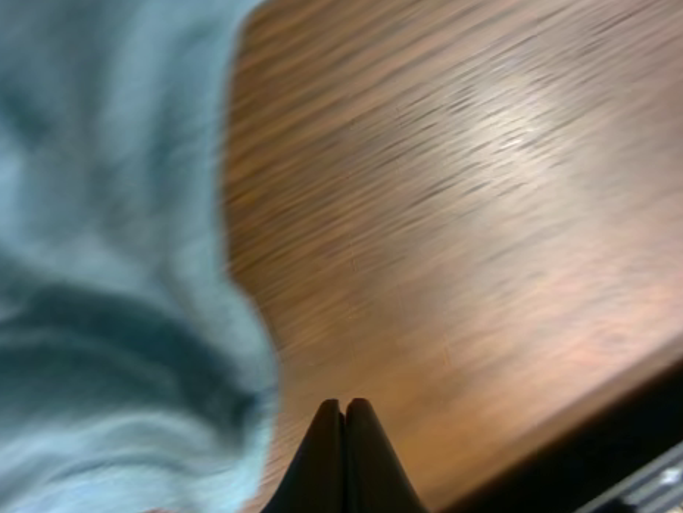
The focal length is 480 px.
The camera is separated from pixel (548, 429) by 16.0 cm.
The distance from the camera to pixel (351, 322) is 10.4 cm.
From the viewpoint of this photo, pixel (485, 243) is 10.5 cm away.
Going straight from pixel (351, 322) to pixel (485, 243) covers 3.4 cm.
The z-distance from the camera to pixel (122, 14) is 6.2 cm.
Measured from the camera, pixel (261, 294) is 9.2 cm away.
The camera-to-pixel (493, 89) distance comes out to 8.6 cm.
